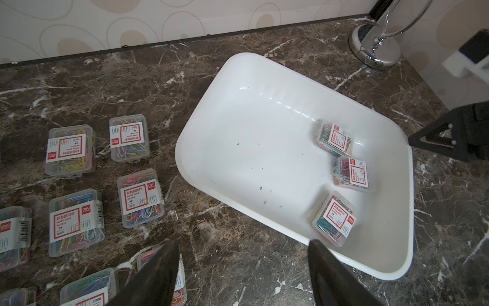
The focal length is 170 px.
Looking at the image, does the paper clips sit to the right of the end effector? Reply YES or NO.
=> YES
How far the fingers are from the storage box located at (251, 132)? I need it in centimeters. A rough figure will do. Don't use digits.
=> twenty-five centimetres
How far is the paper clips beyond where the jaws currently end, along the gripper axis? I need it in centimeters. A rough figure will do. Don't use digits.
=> twenty centimetres
